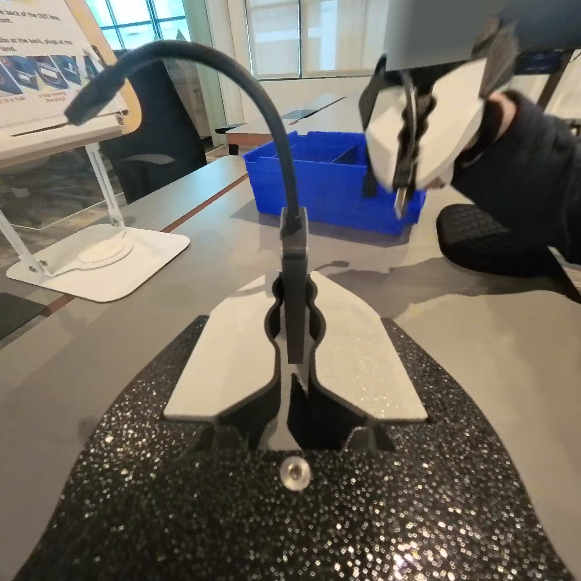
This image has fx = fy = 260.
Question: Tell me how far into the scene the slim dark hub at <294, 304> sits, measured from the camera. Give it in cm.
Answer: 11.9 cm

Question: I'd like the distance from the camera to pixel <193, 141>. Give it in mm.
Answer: 1252 mm

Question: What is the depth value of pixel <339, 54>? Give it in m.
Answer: 3.267 m

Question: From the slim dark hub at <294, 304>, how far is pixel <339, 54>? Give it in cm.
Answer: 433.7 cm

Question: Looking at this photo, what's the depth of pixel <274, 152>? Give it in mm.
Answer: 524 mm

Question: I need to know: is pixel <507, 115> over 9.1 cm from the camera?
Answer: yep

